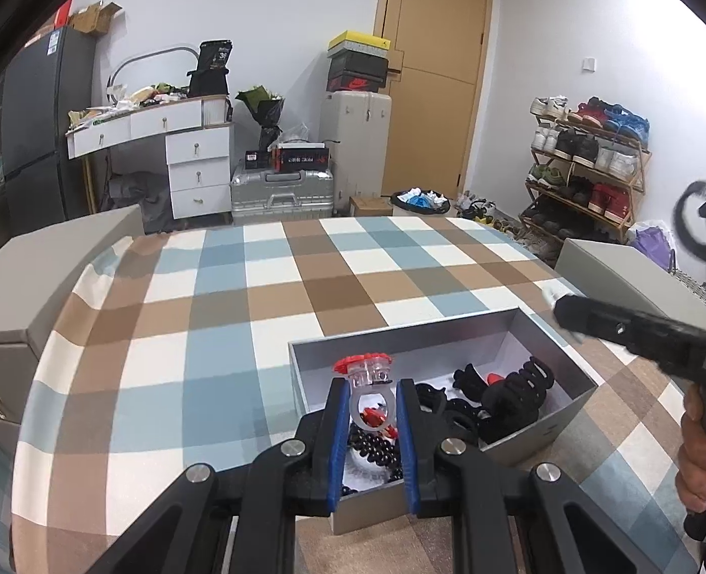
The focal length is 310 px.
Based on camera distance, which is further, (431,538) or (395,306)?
(395,306)

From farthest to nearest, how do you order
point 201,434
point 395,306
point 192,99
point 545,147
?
point 545,147, point 192,99, point 395,306, point 201,434

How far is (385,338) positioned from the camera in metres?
0.197

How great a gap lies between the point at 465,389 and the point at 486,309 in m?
0.141

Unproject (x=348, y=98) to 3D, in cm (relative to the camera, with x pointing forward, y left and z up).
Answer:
(136.4, 3.4, 94.9)

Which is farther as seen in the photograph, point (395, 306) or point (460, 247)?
point (460, 247)

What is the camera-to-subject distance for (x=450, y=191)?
2357 millimetres

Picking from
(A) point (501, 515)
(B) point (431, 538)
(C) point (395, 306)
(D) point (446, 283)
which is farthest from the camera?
(D) point (446, 283)

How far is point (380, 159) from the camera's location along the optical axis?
1.590 m

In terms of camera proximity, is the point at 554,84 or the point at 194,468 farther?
the point at 554,84

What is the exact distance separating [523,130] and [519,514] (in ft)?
7.518

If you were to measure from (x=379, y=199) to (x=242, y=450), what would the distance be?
1.563 meters

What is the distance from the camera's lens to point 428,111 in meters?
1.968

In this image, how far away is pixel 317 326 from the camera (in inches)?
11.32

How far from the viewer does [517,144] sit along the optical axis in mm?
1793

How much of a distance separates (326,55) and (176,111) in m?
1.002

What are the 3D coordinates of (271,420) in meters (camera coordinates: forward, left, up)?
(0.198, 0.058, -0.091)

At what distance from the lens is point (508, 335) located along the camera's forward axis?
23.7 centimetres

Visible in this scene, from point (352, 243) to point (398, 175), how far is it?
1.906 m

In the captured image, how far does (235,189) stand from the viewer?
128.9 cm

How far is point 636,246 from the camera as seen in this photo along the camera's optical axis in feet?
3.121

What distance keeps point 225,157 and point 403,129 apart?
1253mm

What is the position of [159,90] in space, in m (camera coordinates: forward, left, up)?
(1.159, 1.029, 1.052)
